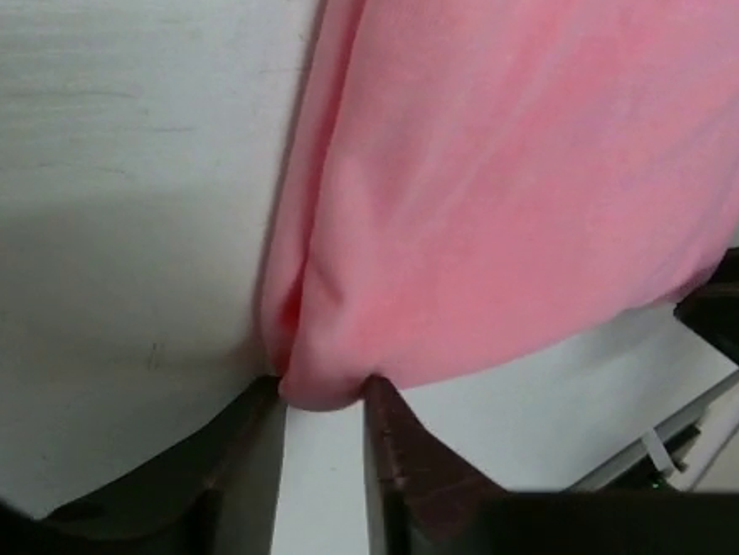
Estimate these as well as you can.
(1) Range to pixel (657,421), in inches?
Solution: Its depth is about 18.4 inches.
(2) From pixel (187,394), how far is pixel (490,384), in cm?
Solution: Around 12.8 centimetres.
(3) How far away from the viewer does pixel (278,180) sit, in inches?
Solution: I'd estimate 4.6 inches.
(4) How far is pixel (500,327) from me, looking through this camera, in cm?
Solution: It's roughly 18.2 centimetres from the lens.
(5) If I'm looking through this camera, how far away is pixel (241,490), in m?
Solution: I'd say 0.098 metres.
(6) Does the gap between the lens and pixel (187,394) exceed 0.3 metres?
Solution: No.
